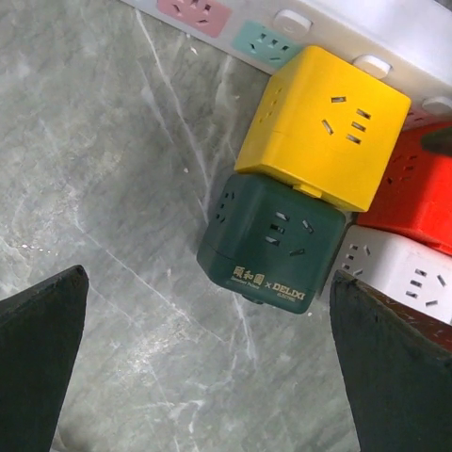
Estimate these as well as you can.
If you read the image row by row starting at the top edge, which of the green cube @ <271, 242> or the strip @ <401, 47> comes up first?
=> the strip
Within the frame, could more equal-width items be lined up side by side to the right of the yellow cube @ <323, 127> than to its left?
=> no
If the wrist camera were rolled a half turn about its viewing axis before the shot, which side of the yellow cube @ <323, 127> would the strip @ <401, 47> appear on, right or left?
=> left
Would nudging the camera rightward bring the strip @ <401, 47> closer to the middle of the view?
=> yes
